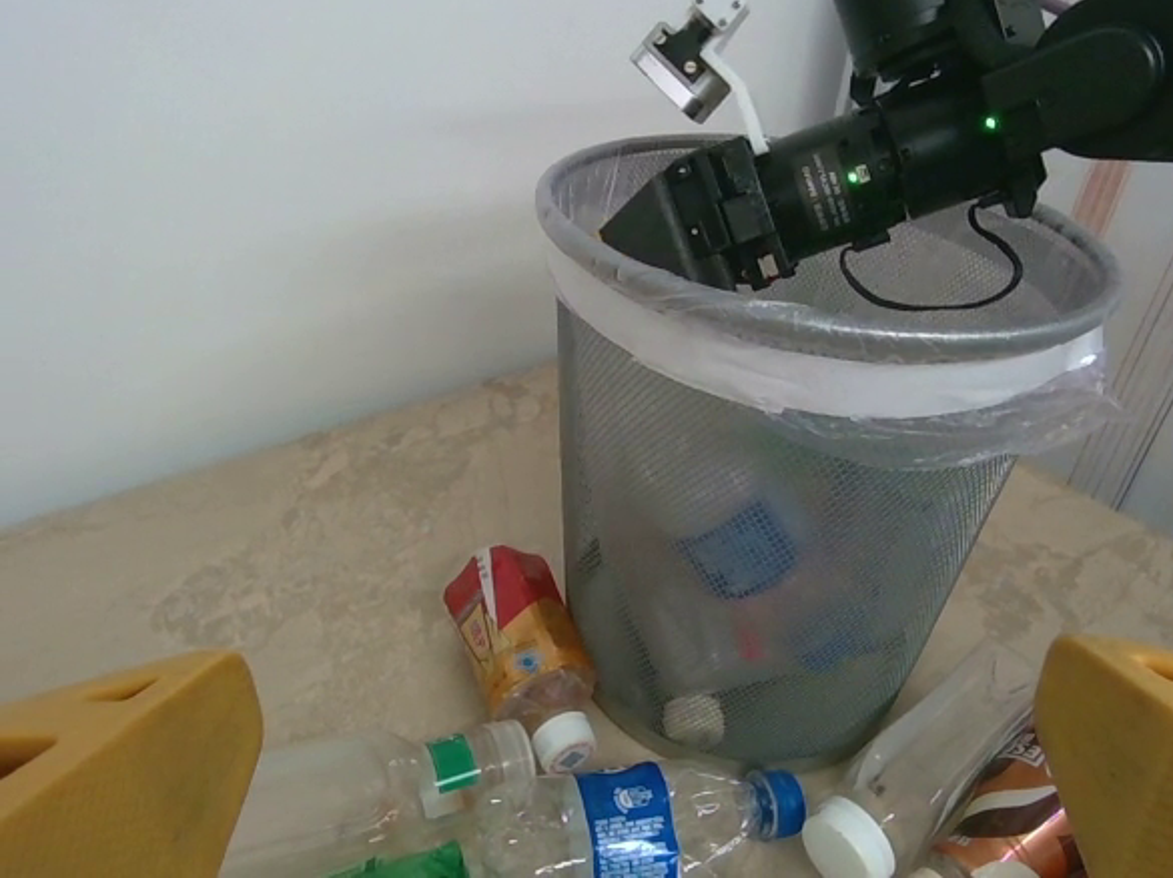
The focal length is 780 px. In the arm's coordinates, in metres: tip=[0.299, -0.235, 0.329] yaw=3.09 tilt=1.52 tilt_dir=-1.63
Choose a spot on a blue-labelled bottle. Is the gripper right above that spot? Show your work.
Blue-labelled bottle: pixel (632, 806)
Where the gripper would land: below the picture
Gap right in the picture: about 0.020 m
Gap up in the picture: about 0.152 m
Picture right, in the arm's axes = (cos(yaw), sin(yaw)) = (cos(3.09), sin(3.09)) = (-0.999, 0.052)
Picture up, in the arm's axes = (-sin(yaw), cos(yaw)) = (-0.052, -0.999)
Move = gap right * picture right + gap up * picture up = 0.020 * (-0.999, 0.052) + 0.152 * (-0.052, -0.999) = (-0.028, -0.151) m
Target = tip + move = (0.299, -0.235) + (-0.028, -0.151) = (0.271, -0.386) m
Length of the move = sqrt((-0.028)^2 + (-0.151)^2) = 0.154 m
Lined up (within 0.02 m)? 0.154 >= 0.02, so no
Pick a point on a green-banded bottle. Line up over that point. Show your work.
Green-banded bottle: pixel (404, 788)
Where the gripper would land: below the picture
Gap right in the picture: about -0.084 m
Gap up in the picture: about 0.153 m
Picture right, in the arm's axes = (cos(yaw), sin(yaw)) = (cos(3.09), sin(3.09)) = (-0.999, 0.052)
Picture up, in the arm's axes = (-sin(yaw), cos(yaw)) = (-0.052, -0.999)
Move = gap right * picture right + gap up * picture up = -0.084 * (-0.999, 0.052) + 0.153 * (-0.052, -0.999) = (0.076, -0.157) m
Target = tip + move = (0.299, -0.235) + (0.076, -0.157) = (0.375, -0.392) m
Length of the move = sqrt(0.076^2 + (-0.157)^2) = 0.174 m
Lined up already (within 0.02 m)? 0.174 >= 0.02, so no
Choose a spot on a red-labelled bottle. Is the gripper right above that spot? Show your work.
Red-labelled bottle: pixel (512, 626)
Where the gripper would land: below the picture
Gap right in the picture: about -0.048 m
Gap up in the picture: about 0.242 m
Picture right, in the arm's axes = (cos(yaw), sin(yaw)) = (cos(3.09), sin(3.09)) = (-0.999, 0.052)
Picture up, in the arm's axes = (-sin(yaw), cos(yaw)) = (-0.052, -0.999)
Move = gap right * picture right + gap up * picture up = -0.048 * (-0.999, 0.052) + 0.242 * (-0.052, -0.999) = (0.035, -0.244) m
Target = tip + move = (0.299, -0.235) + (0.035, -0.244) = (0.334, -0.479) m
Length of the move = sqrt(0.035^2 + (-0.244)^2) = 0.246 m
Lined up (within 0.02 m)? 0.246 >= 0.02, so no
